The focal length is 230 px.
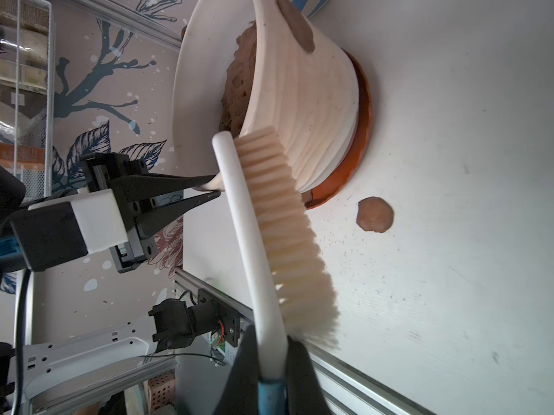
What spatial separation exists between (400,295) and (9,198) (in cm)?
37.4

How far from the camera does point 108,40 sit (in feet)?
2.197

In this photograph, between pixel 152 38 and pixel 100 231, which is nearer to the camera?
pixel 100 231

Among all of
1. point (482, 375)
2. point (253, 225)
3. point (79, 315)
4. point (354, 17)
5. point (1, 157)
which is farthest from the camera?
point (79, 315)

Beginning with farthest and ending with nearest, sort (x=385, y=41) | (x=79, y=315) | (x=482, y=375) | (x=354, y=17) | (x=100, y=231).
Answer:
(x=79, y=315) → (x=354, y=17) → (x=385, y=41) → (x=482, y=375) → (x=100, y=231)

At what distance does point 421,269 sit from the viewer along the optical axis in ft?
0.820

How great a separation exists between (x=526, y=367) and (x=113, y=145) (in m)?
0.903

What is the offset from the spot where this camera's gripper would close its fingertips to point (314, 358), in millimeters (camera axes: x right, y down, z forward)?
(57, 162, 259)

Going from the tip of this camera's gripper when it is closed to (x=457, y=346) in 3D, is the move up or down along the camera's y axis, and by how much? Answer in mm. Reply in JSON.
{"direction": "down", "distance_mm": 73}

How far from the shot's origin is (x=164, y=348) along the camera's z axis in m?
0.451

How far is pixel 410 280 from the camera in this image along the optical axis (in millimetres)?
258

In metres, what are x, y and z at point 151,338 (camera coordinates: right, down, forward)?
(-0.240, 0.233, 0.441)

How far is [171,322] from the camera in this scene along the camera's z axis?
0.471 metres

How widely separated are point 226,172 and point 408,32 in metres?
0.286

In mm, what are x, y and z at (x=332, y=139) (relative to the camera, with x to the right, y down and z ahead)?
(59, -68, 251)

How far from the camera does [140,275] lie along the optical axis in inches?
29.31

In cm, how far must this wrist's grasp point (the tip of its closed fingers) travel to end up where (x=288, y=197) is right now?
5.4

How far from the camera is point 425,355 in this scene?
0.248 meters

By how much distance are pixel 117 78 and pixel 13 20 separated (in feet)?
0.736

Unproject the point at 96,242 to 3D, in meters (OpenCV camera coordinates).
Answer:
(-0.106, 0.019, 0.134)

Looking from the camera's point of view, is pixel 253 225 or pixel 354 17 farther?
pixel 354 17

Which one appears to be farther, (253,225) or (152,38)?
(152,38)

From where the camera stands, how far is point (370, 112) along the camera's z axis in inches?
10.99

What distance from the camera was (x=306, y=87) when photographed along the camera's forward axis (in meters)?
0.205

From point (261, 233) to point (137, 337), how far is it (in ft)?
1.555

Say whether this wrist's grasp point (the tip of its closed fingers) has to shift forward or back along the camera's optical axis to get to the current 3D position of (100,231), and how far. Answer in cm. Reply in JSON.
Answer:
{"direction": "forward", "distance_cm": 3.8}

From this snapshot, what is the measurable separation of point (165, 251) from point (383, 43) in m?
0.793
